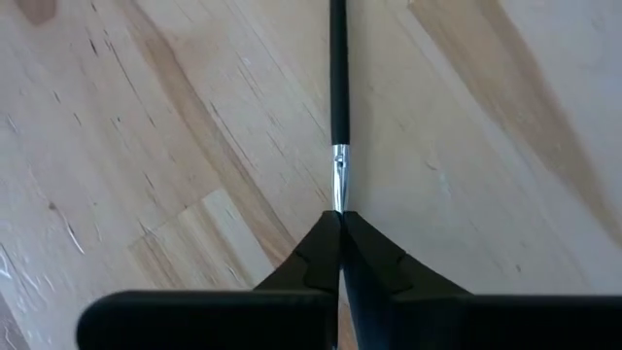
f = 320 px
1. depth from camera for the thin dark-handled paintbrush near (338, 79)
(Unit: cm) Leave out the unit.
10.9
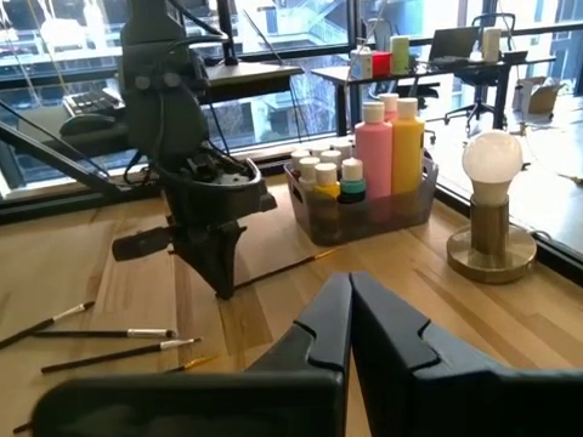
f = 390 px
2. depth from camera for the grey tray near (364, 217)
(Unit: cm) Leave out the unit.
51.5
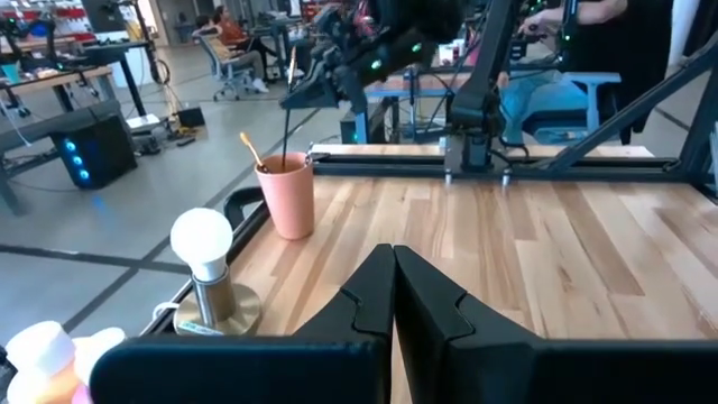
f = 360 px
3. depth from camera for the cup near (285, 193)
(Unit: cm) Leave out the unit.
53.0
